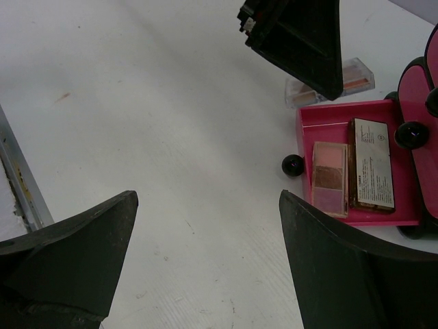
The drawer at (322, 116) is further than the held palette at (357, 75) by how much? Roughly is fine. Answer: 14 cm
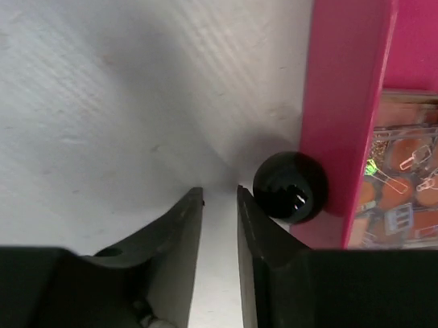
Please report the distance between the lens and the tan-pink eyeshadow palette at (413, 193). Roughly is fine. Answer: 14 cm
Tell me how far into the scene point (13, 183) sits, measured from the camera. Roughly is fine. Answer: 13 cm
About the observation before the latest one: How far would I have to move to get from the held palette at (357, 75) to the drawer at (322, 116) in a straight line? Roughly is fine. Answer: 14 cm
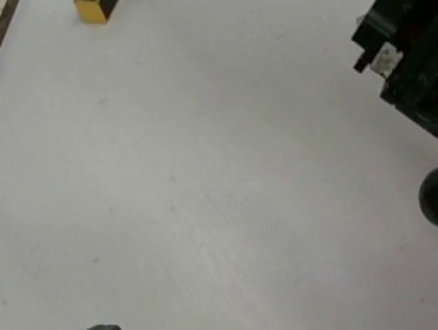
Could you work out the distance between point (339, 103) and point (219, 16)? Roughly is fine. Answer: 14 cm
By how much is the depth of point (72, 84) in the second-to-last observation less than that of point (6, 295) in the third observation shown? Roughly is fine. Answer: 35 cm
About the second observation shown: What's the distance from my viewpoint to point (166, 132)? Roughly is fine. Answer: 13 cm
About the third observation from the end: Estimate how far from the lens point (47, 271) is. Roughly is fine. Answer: 7 cm
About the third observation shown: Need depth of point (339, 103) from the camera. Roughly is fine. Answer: 50 cm
